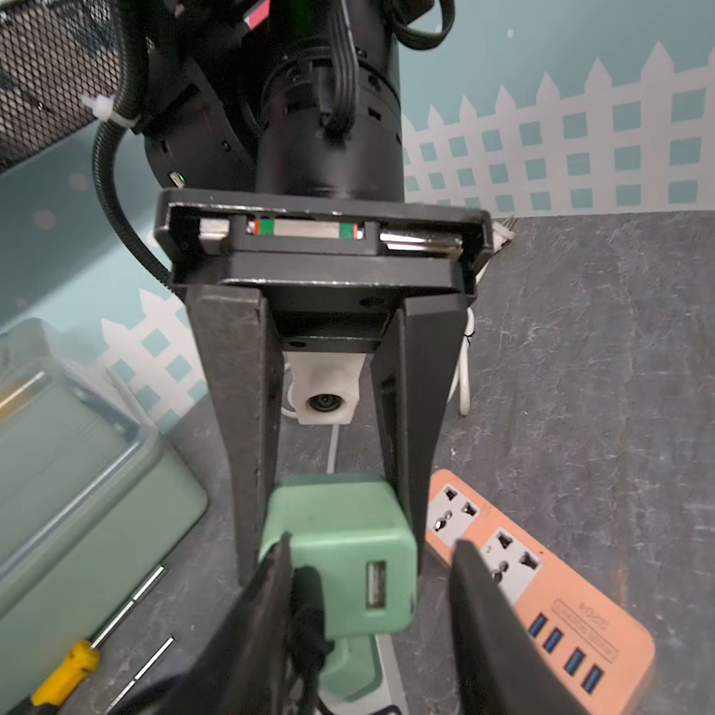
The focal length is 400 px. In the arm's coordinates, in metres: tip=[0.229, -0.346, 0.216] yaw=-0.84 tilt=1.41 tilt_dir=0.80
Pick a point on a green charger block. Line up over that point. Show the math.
Green charger block: pixel (342, 519)
Spot straight below the gripper: (387, 593)
Offset right in the image ≈ -0.006 m
Offset up in the image ≈ 0.014 m
Image right, in the arm's axes = (cos(yaw), sin(yaw)) = (cos(-0.84), sin(-0.84)) = (0.667, -0.745)
Image up, in the arm's axes = (-sin(yaw), cos(yaw)) = (0.745, 0.667)
Move = offset right × image right + offset up × image up = -0.006 × (0.667, -0.745) + 0.014 × (0.745, 0.667) = (0.006, 0.014) m
Target = tip + move = (0.229, -0.346) + (0.006, 0.014) = (0.235, -0.332) m
Distance to move = √(0.006² + 0.014²) = 0.015 m
Lined up before moving (within 0.02 m)? 0.015 < 0.02, so yes
